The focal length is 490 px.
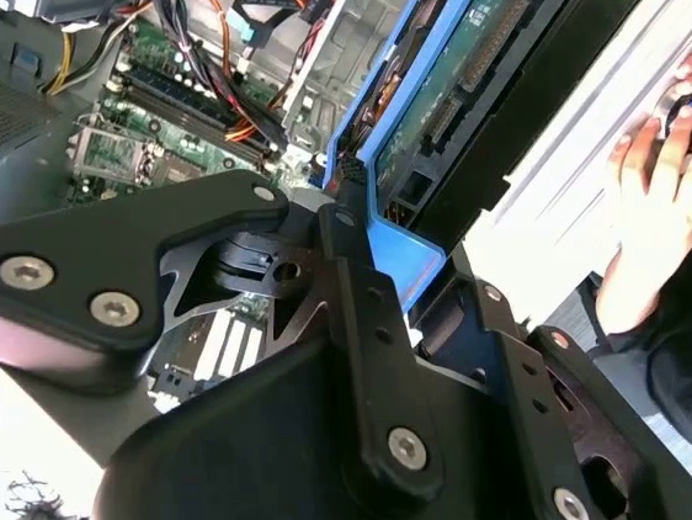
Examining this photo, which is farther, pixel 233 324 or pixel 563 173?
pixel 233 324

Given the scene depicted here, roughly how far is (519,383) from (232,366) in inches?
18.10

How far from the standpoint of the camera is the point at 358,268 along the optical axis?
0.094 m

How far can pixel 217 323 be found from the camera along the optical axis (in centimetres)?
54.6

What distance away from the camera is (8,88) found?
404mm

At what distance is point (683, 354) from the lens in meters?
0.682

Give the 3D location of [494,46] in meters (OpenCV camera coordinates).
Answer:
(0.034, -0.049, 0.108)

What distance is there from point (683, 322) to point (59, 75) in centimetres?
82.1

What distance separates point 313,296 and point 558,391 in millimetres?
58

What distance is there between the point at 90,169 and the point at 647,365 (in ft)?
2.619

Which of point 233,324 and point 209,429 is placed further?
point 233,324

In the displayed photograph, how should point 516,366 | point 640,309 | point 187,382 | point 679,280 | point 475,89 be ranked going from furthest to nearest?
point 679,280
point 640,309
point 187,382
point 475,89
point 516,366

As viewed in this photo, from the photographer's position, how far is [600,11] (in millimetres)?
100

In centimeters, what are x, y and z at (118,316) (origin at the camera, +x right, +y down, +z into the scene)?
(-3.1, 0.8, 6.7)

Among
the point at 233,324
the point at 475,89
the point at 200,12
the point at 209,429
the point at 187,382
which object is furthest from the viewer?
the point at 233,324

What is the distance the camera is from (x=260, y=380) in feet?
0.230

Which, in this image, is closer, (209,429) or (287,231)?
(209,429)

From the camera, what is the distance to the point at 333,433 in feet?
0.223

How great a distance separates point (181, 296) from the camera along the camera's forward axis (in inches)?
3.95

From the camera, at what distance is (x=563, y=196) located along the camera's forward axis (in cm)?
50.5

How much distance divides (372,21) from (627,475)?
1.352 feet

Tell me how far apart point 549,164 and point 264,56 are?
29.8 centimetres

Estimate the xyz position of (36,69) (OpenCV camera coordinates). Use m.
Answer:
(-0.279, -0.171, 0.435)
